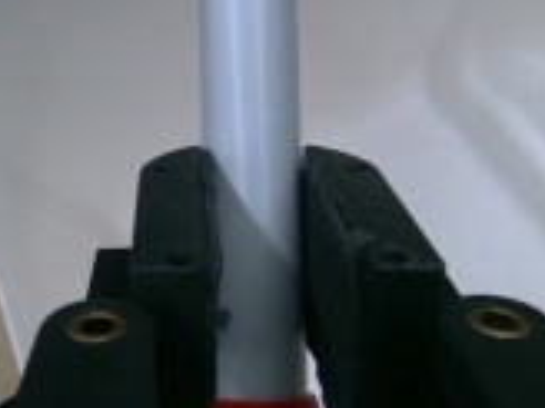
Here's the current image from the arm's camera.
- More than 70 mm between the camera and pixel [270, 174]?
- Yes.
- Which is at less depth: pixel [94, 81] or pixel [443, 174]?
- Pixel [94, 81].
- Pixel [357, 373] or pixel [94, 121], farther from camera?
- Pixel [94, 121].
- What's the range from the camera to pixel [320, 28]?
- 274 mm.
